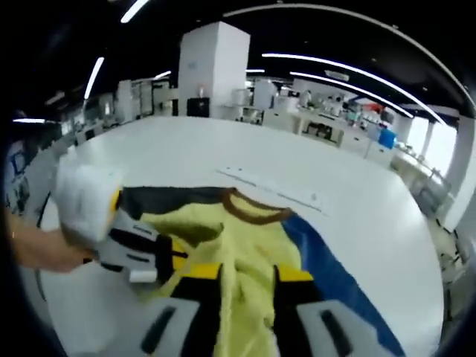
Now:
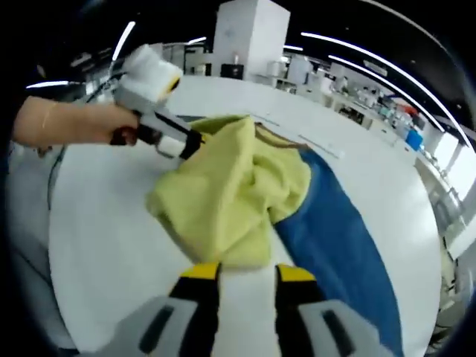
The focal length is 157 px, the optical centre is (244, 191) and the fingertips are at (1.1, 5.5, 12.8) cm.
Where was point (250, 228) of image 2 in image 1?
[250, 349]
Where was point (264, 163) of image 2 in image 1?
[248, 271]
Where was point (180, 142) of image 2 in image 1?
[150, 272]
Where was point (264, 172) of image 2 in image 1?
[251, 283]
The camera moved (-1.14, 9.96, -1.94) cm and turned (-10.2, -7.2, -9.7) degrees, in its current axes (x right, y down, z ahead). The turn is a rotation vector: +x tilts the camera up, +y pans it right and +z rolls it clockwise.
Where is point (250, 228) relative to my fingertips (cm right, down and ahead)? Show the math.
Match in image 1: (250, 349)
Lens distortion: too large to triangulate
Depth ≈ 14.7 cm
Right of the camera = (x − centre x) × depth ÷ focal length = (250 − 244) × 14.7 ÷ 157 = 0.6 cm
Down from the camera = (y − centre y) × depth ÷ focal length = (228 − 191) × 14.7 ÷ 157 = 3.5 cm
From the fingertips = (right, down, depth) − fingertips = (0.6, 3.5, 14.7) − (1.1, 5.5, 12.8) = (-0.5, -2.0, 1.9) cm
Is that point where the fingertips would close? no
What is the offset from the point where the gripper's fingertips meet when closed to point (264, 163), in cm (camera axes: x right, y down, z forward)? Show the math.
Match in image 1: (248, 271)
Lens distortion: too large to triangulate
Depth ≈ 19.4 cm
Right of the camera = (x − centre x) × depth ÷ focal length = (264 − 244) × 19.4 ÷ 157 = 2.5 cm
Down from the camera = (y − centre y) × depth ÷ focal length = (163 − 191) × 19.4 ÷ 157 = -3.5 cm
From the fingertips = (right, down, depth) − fingertips = (2.5, -3.5, 19.4) − (1.1, 5.5, 12.8) = (1.4, -9.0, 6.6) cm
Is that point where the fingertips would close? no
